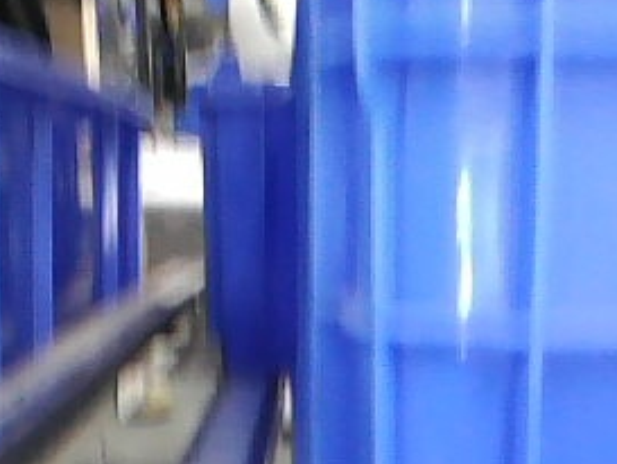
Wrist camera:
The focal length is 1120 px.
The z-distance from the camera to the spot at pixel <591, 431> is 23 centimetres.
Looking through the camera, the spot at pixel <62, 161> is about 66 centimetres away.
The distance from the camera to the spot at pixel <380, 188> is 22 centimetres.
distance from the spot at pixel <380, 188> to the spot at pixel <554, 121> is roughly 4 centimetres
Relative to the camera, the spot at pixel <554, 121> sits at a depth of 22 centimetres.
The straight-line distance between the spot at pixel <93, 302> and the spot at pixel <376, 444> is 52 centimetres.
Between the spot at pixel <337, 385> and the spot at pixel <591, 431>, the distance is 6 centimetres.
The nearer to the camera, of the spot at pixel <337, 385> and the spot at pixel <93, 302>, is the spot at pixel <337, 385>.
